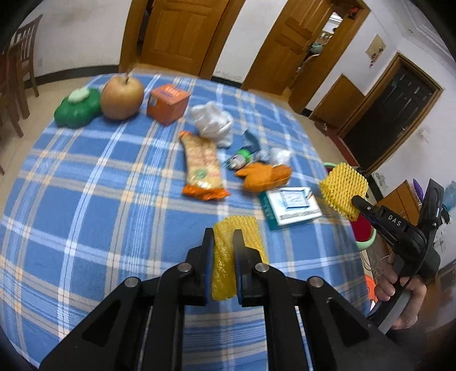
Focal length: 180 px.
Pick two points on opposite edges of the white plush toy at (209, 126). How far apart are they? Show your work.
Real span ≈ 4.6 cm
Edges: (203, 138), (221, 107)
Span in the image = √((221 - 203)² + (138 - 107)²) = 36 px
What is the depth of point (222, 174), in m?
0.225
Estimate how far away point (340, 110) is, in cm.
209.1
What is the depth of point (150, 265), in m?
0.133
